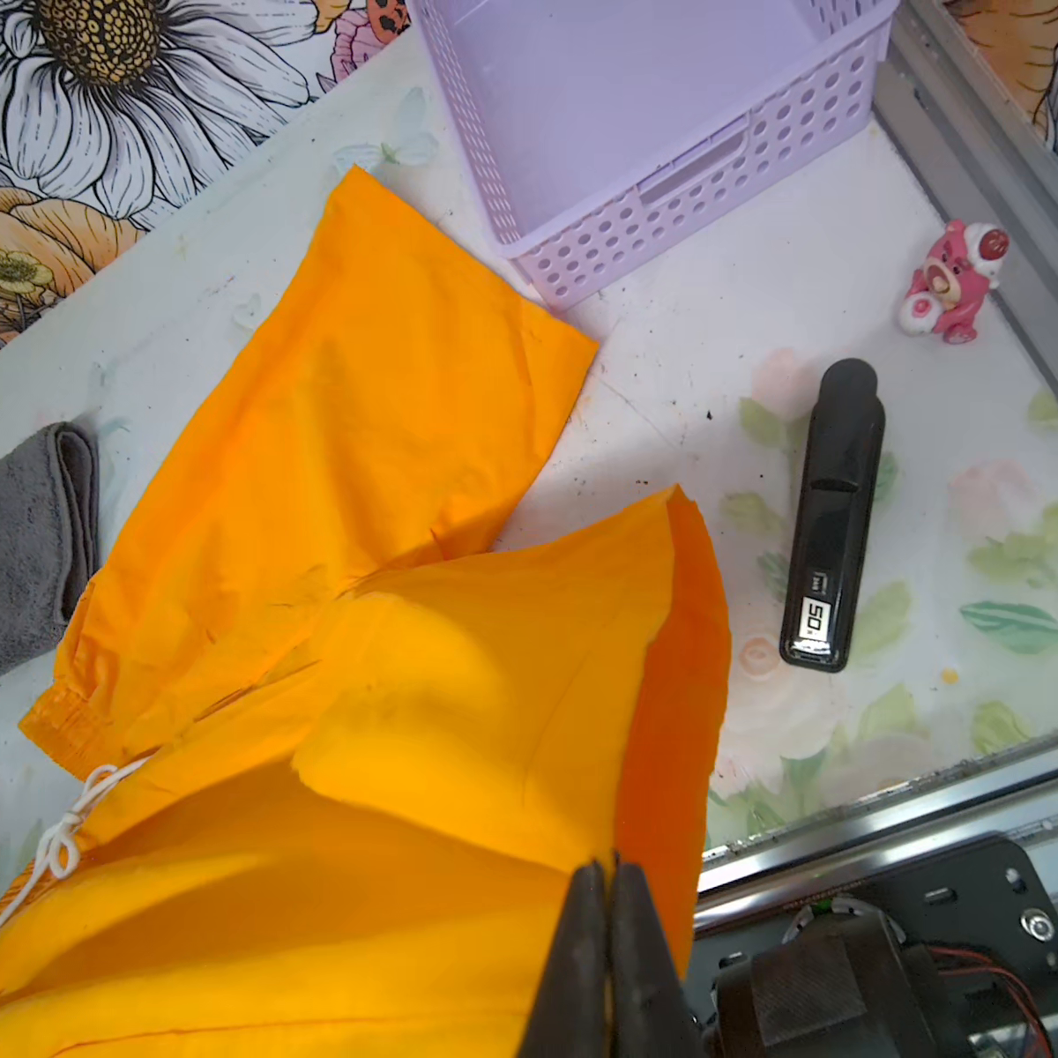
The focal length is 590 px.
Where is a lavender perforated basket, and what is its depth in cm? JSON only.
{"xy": [632, 115], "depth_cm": 44.5}
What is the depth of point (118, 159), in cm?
57.8
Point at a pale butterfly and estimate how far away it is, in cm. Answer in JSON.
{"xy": [408, 148], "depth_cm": 52.4}
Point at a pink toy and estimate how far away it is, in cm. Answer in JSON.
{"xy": [955, 280], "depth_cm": 31.0}
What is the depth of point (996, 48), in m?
0.399
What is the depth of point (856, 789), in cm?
32.4
